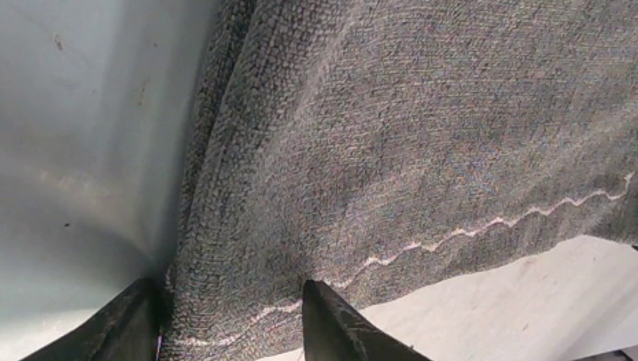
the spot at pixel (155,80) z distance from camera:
11.0 cm
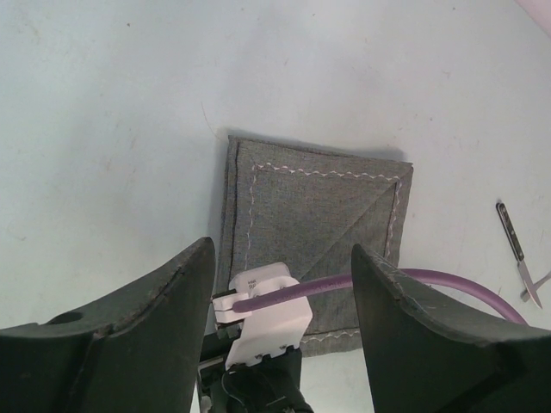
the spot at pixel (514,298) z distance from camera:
61.6 cm
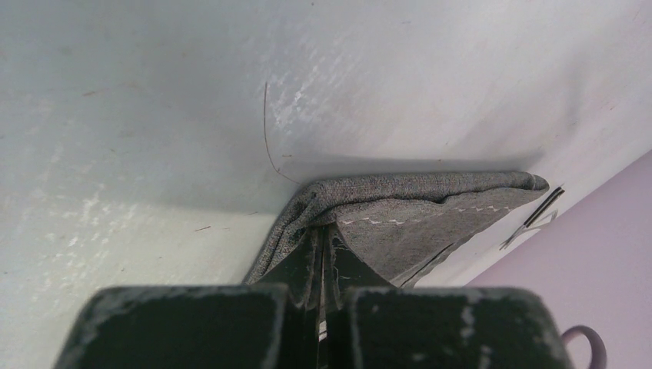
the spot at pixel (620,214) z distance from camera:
72.6 cm
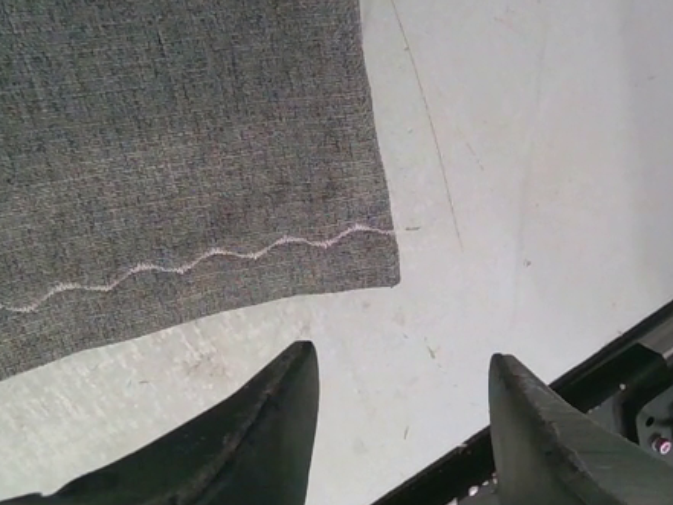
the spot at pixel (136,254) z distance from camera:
21.6 cm
